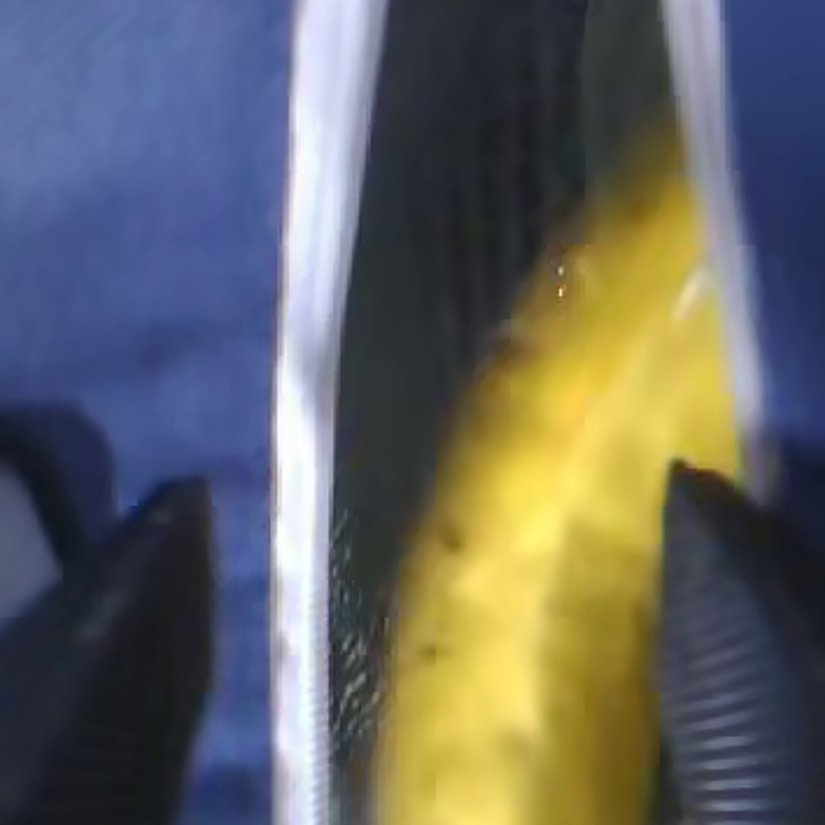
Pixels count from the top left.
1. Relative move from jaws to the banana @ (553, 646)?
right by 1.3 cm, down by 0.7 cm, back by 0.6 cm
